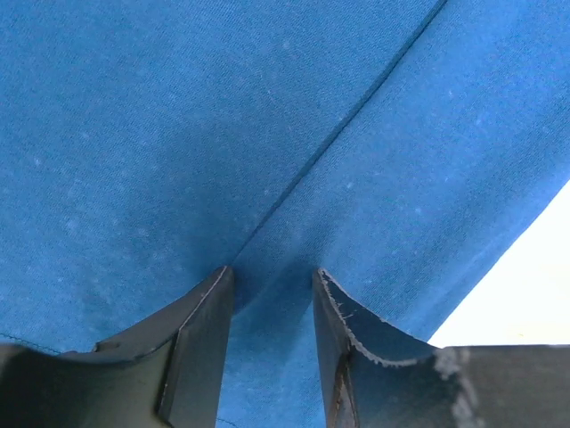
Prompt: How far does the navy cloth at [378, 143] sit from the gripper fingertips?
Response: Around 2.7 inches, I'd say.

